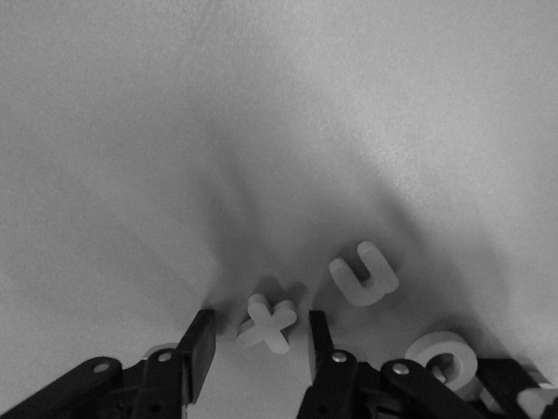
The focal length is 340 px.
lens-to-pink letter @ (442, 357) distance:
16.7 centimetres
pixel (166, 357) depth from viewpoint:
11.5 centimetres
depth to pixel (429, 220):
14.4 centimetres
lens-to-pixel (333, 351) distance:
12.0 centimetres
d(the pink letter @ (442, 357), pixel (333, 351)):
8.1 centimetres
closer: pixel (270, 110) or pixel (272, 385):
Pixel (270, 110)
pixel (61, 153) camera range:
13.0 centimetres
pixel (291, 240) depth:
14.5 centimetres
